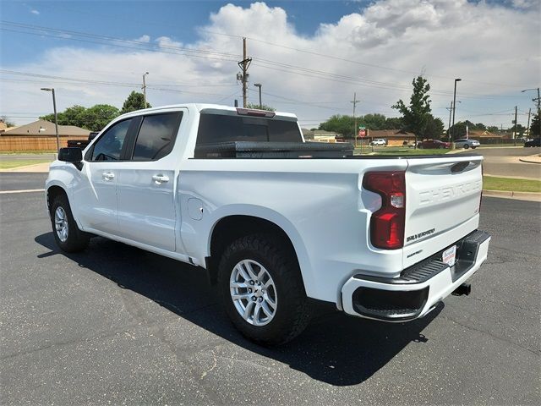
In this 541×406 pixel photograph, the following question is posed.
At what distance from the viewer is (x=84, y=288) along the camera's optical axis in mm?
4367

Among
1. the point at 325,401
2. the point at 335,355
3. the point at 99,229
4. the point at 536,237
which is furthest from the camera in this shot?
the point at 536,237

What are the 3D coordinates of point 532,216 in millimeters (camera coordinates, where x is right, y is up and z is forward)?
(5392, -287, 8203)

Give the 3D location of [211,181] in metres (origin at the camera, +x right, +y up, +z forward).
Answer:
(-0.48, 0.18, 3.26)

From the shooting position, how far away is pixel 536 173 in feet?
55.1

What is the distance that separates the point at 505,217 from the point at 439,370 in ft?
21.3

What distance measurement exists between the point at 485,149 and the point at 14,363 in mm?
59465

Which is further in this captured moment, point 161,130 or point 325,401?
point 161,130

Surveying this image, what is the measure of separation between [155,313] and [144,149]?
1666 millimetres

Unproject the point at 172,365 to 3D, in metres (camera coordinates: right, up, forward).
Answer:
(-0.70, -1.16, 2.84)

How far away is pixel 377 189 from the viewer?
7.68ft

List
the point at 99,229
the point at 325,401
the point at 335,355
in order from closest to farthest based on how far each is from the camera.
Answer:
the point at 325,401 → the point at 335,355 → the point at 99,229

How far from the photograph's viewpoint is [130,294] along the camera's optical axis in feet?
13.7

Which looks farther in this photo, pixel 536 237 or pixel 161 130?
pixel 536 237

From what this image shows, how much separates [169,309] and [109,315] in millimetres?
535

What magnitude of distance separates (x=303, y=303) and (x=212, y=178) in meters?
1.23

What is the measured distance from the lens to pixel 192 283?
14.9 feet

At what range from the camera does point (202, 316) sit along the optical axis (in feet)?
12.0

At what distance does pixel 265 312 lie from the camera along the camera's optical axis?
3.02 m

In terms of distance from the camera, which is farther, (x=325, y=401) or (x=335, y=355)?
(x=335, y=355)

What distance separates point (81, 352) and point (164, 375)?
0.77 m

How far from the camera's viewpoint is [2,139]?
5925 cm

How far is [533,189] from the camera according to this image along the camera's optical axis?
11.9m
